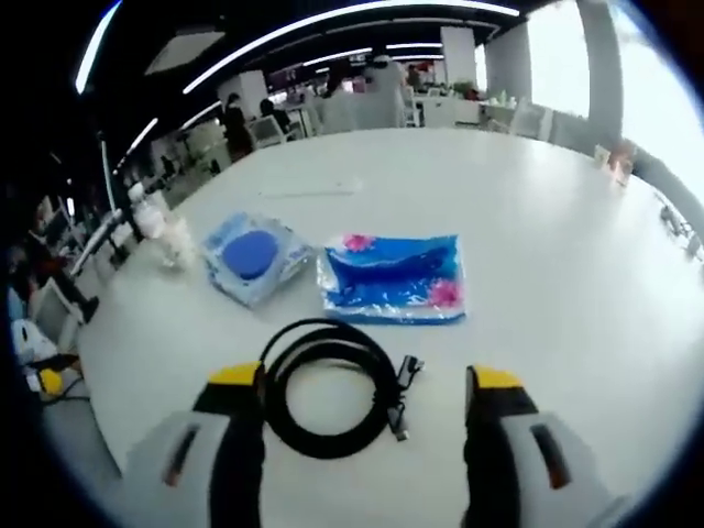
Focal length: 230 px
For a two-finger grasp, how wide is the blue patterned plastic bag? Give it in m. Return JSON.
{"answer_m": 0.139}
What's the straight distance from the blue patterned plastic bag @ [394, 278] over to the white table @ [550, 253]? Give it in m. Return JSON.
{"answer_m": 0.207}
What's the camera depth reading for the white table? Give it in m. Return JSON.
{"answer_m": 0.218}
